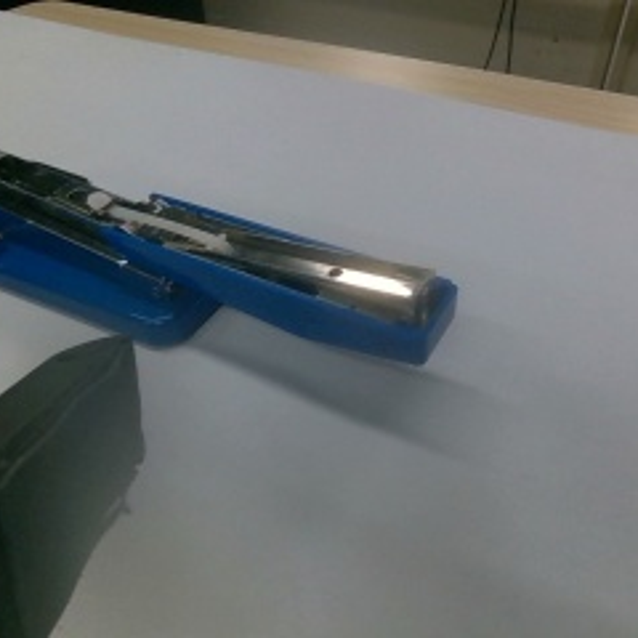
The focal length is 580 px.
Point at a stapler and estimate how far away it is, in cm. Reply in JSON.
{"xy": [128, 261], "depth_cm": 19.0}
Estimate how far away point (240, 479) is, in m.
0.15
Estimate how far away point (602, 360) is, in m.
0.18
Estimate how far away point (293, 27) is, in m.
1.49
